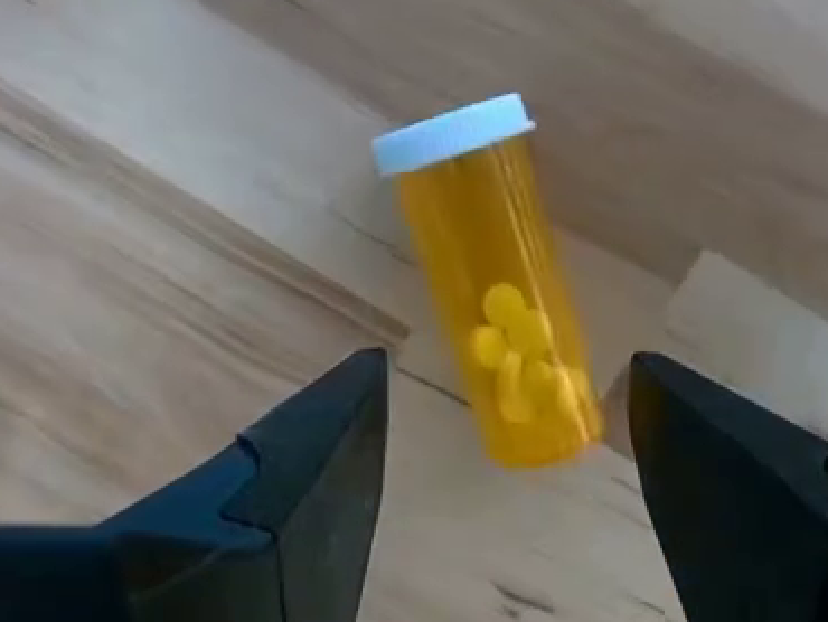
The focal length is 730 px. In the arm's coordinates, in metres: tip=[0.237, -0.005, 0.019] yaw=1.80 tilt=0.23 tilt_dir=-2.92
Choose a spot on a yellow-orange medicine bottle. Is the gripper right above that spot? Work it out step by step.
Yellow-orange medicine bottle: pixel (453, 159)
Where the gripper would land: (513, 358)
Gap right in the image: about -0.010 m
Gap up in the image: about 0.034 m
Image right, in the arm's axes = (cos(yaw), sin(yaw)) = (cos(1.80), sin(1.80)) = (-0.227, 0.974)
Image up, in the arm's axes = (-sin(yaw), cos(yaw)) = (-0.974, -0.227)
Move = gap right * image right + gap up * image up = -0.010 * (-0.227, 0.974) + 0.034 * (-0.974, -0.227) = (-0.031, -0.017) m
New position = tip + move = (0.237, -0.005) + (-0.031, -0.017) = (0.206, -0.022) m
Distance to move = sqrt((-0.031)^2 + (-0.017)^2) = 0.035 m
Lined up (within 0.02 m)? 0.035 >= 0.02, so no
